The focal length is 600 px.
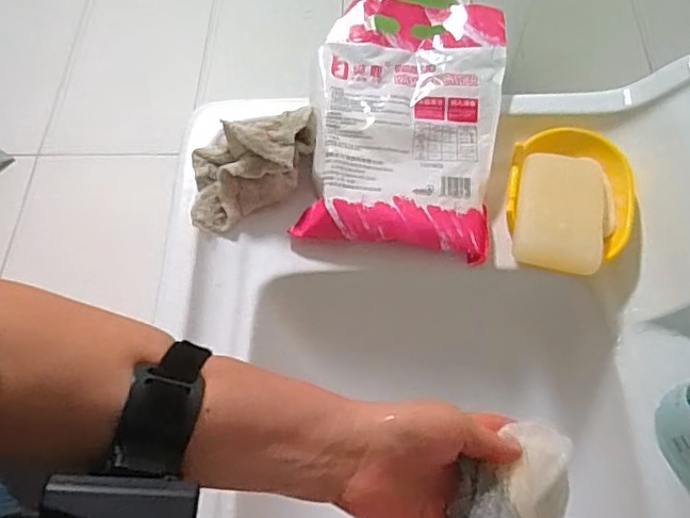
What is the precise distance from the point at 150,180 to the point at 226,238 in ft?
4.385

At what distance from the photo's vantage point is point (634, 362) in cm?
46.4

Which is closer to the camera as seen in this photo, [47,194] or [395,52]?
[395,52]

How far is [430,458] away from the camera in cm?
34.7

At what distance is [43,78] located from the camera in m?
2.116

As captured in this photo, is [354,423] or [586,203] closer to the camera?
[354,423]

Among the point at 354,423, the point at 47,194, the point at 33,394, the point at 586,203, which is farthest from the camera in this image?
the point at 47,194

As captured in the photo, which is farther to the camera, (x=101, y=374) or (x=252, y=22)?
(x=252, y=22)

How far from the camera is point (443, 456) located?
34.9 centimetres

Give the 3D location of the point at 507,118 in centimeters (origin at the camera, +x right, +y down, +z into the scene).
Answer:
(14.6, -12.6, 53.6)

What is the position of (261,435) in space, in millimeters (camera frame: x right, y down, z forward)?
(-45, 94, 322)

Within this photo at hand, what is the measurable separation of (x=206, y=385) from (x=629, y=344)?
1.089 feet

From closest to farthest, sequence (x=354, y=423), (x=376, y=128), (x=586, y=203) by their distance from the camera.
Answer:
(x=354, y=423) → (x=586, y=203) → (x=376, y=128)

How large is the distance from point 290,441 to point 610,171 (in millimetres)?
348

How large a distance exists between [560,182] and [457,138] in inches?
3.88

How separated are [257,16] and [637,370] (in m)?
1.951

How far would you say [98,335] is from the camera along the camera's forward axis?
309 millimetres

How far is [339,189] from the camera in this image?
50.5 cm

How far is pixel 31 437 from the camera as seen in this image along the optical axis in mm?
296

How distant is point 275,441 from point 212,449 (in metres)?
0.033

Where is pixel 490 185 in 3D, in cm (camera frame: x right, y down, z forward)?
(12.9, -6.5, 53.3)

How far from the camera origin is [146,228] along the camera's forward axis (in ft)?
5.885

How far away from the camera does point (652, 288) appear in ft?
1.556
